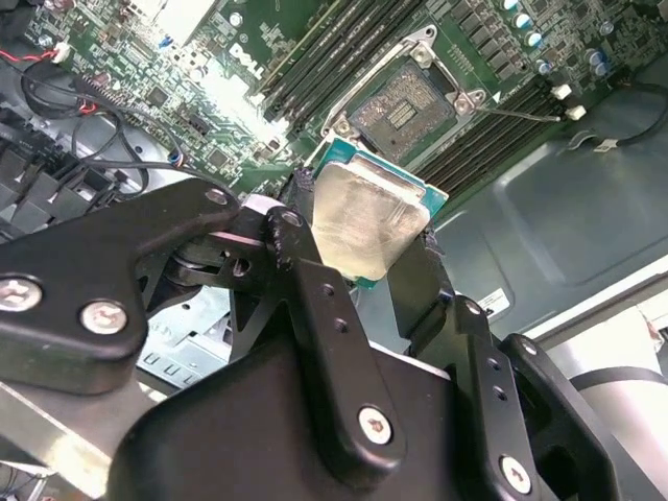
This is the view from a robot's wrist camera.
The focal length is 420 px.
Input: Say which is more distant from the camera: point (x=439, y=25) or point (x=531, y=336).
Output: Point (x=439, y=25)
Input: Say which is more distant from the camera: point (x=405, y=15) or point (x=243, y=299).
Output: Point (x=405, y=15)
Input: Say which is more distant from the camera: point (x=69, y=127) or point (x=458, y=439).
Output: Point (x=69, y=127)
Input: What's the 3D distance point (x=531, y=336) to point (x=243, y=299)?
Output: 16.5cm
